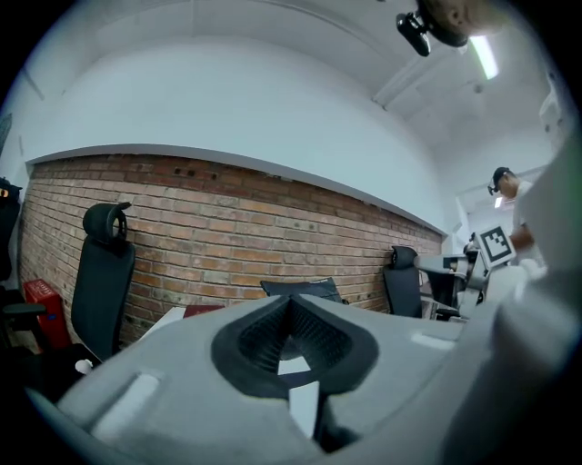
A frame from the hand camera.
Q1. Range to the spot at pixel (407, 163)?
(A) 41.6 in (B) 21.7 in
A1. (A)

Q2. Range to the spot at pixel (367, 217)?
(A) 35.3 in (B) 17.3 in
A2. (A)

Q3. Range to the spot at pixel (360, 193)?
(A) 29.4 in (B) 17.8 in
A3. (A)

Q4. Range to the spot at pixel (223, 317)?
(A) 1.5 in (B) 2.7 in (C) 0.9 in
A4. (B)

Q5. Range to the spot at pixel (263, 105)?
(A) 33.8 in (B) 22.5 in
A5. (B)

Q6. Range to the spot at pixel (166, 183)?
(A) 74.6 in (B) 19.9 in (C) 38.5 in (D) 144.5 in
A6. (B)

